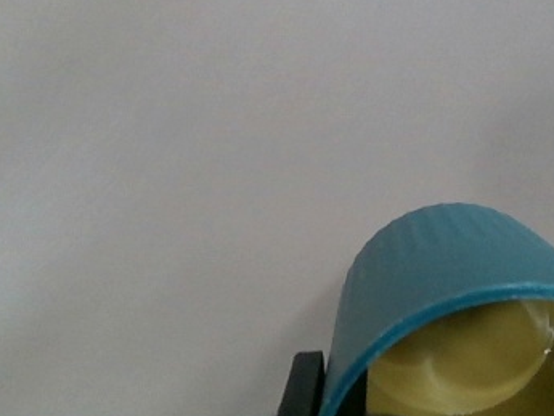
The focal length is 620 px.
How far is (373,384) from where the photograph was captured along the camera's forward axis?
7.80 inches

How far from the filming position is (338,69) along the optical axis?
1.019 ft

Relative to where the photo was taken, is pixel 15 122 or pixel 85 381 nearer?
pixel 15 122

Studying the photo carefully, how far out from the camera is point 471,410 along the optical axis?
191 mm

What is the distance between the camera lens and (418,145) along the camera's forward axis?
0.313 meters

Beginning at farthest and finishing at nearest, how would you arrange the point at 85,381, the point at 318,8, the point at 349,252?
the point at 85,381
the point at 349,252
the point at 318,8

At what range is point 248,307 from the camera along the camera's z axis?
342 millimetres

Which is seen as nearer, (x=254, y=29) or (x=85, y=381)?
(x=254, y=29)

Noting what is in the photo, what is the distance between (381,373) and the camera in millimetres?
198

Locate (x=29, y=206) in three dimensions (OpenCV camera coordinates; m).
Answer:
(-0.127, -0.002, 0.344)

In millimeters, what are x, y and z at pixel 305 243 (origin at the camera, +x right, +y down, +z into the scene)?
(16, 18, 331)

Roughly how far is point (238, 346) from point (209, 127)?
11.8cm

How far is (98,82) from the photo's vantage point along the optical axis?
327mm

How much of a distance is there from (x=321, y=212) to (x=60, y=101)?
5.70 inches

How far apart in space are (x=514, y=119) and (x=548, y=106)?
1.9cm

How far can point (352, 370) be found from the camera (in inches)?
4.71

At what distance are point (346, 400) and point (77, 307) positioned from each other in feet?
0.816

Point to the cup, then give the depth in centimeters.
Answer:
(525, 391), 18.6 centimeters
